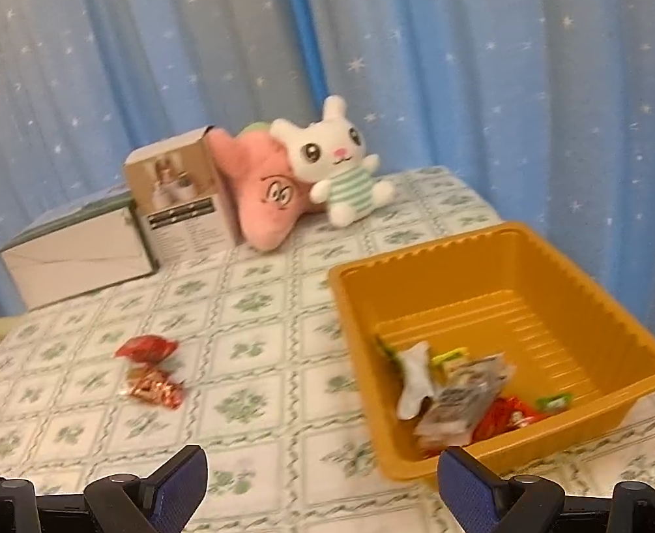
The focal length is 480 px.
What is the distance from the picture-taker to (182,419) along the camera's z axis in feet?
1.443

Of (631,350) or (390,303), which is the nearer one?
(631,350)

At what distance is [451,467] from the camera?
11.3cm

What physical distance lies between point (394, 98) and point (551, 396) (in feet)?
2.181

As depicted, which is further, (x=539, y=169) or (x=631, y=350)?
(x=539, y=169)

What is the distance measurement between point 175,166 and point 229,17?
35.3 cm

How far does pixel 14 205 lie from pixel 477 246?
126.1cm

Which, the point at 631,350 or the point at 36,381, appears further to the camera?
the point at 36,381

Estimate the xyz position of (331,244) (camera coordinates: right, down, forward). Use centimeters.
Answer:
(0.6, -3.1, 69.4)

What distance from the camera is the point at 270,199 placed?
0.735m

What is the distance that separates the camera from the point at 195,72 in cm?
94.5

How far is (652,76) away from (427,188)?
54.8cm

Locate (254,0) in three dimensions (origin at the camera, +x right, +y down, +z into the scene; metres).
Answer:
(-0.127, -0.482, 0.781)

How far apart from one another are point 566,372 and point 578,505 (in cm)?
34.1

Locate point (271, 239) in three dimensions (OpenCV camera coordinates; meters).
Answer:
(-0.080, -0.040, 0.704)

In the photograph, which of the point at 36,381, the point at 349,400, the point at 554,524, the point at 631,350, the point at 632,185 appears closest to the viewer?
the point at 554,524

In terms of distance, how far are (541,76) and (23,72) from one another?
3.764 feet

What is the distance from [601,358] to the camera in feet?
1.141

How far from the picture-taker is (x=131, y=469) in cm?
39.2

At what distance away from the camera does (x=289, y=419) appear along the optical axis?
0.409m

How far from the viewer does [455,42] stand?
2.771 feet

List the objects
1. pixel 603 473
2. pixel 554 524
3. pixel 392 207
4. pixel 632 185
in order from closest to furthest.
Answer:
pixel 554 524
pixel 603 473
pixel 392 207
pixel 632 185

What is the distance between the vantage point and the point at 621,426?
0.311 m
